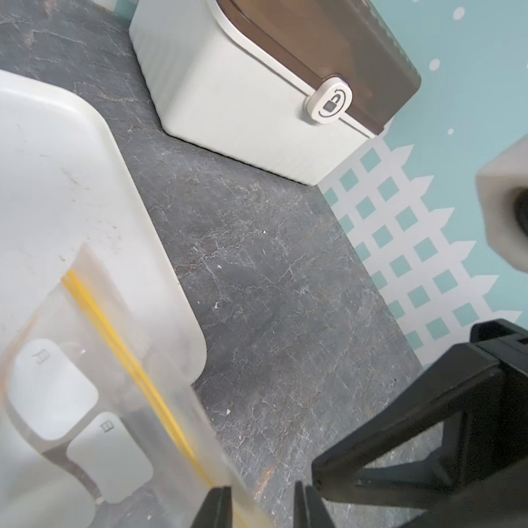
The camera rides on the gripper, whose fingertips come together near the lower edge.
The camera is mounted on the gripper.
finger alignment to the brown lid at (x=326, y=38):
Right by 2.7 inches, up by 6.1 inches
viewer distance to the brown lid at (x=326, y=38):
14.4 inches
